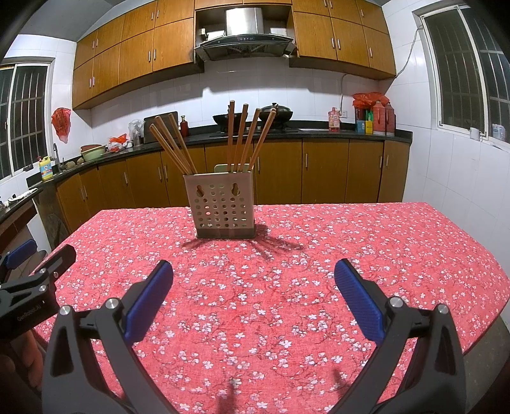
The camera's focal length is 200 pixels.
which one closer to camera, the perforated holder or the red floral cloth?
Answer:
the red floral cloth
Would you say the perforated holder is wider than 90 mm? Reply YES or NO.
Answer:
YES
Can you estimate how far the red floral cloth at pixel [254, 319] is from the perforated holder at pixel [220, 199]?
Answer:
228 mm
